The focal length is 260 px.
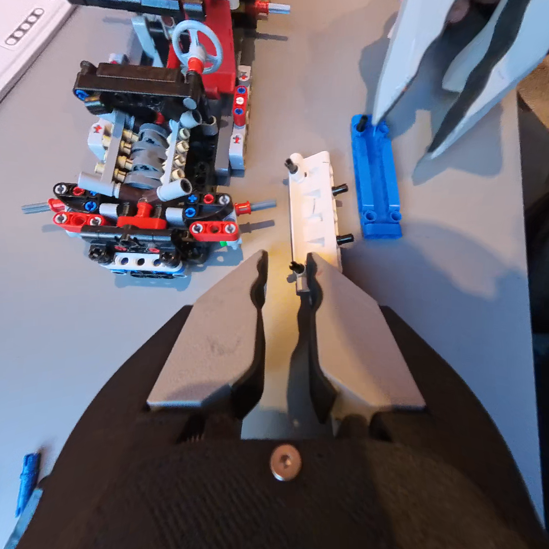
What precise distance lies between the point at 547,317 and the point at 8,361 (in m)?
0.313

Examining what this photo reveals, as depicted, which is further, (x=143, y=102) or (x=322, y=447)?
(x=143, y=102)

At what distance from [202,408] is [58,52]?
0.266 m

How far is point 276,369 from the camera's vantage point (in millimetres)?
143

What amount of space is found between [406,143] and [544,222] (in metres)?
0.116

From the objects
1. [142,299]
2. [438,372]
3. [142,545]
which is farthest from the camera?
[142,299]

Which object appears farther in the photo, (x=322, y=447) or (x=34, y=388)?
(x=34, y=388)

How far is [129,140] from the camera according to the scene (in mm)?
145

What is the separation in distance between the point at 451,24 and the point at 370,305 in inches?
10.98

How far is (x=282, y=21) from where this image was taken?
0.212 metres

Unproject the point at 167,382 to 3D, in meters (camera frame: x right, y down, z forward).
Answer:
(-0.027, 0.028, 0.069)

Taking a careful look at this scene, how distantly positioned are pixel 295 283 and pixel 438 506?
0.120 metres

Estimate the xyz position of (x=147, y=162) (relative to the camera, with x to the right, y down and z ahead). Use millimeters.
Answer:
(-62, -55, 135)

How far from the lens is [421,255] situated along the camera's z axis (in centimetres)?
16.2

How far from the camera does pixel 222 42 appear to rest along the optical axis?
0.511ft

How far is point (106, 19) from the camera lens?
0.206 metres

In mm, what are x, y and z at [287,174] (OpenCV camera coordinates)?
(10, -66, 176)

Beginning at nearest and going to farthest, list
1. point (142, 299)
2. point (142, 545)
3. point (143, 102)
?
point (142, 545) < point (143, 102) < point (142, 299)

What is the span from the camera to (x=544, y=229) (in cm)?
17.7

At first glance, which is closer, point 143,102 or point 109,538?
point 109,538

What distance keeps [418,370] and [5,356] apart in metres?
0.192

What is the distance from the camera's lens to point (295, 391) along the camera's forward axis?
0.140 metres

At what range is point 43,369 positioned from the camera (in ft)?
0.463
